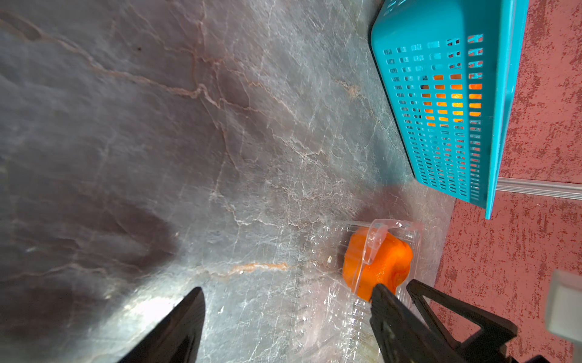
The gap from the gripper tips to the frontmost orange seen at [389, 270] is around 5.8 inches.
